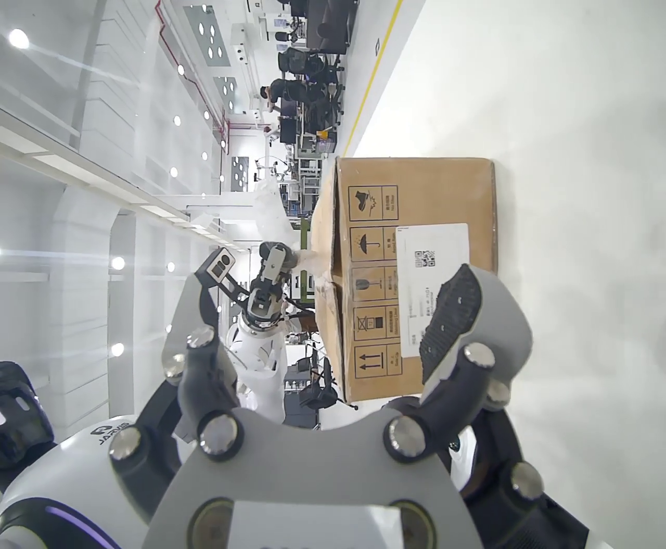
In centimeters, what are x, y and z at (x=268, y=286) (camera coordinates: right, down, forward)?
(-9.1, 3.1, 39.1)

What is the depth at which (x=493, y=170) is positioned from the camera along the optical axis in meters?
0.240

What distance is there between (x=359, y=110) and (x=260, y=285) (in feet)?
11.204

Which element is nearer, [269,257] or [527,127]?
[527,127]

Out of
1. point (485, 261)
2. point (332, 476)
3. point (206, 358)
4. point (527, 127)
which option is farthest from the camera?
point (485, 261)

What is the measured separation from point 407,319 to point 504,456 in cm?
17.7

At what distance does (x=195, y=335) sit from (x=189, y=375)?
0.018 meters

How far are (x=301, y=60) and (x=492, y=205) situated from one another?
485.2 cm

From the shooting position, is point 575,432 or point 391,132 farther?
point 391,132

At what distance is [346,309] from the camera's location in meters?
0.239

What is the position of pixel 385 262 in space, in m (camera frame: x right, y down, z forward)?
(0.056, -0.004, 0.236)

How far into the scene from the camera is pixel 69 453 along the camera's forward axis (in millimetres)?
379

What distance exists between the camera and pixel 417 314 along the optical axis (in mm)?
242

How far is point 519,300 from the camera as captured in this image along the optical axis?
0.223 metres

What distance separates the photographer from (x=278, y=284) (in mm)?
401

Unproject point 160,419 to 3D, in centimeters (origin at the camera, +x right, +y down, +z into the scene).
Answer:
(-5.1, 4.7, 7.3)

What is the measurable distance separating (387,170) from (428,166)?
0.137 ft

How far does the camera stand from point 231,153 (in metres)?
6.274

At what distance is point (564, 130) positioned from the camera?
0.551 ft

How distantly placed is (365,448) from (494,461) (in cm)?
4.4

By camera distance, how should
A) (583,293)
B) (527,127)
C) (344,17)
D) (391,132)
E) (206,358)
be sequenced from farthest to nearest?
(344,17) > (391,132) > (527,127) > (583,293) > (206,358)

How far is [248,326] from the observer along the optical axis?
42.0cm
